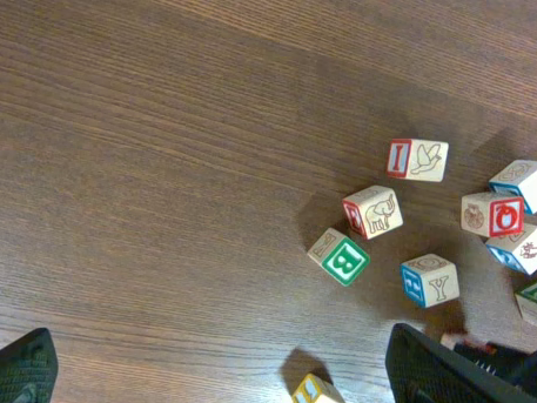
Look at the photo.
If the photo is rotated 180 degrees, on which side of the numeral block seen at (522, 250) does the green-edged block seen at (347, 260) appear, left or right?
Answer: right
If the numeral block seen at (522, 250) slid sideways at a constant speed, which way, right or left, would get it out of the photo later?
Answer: left
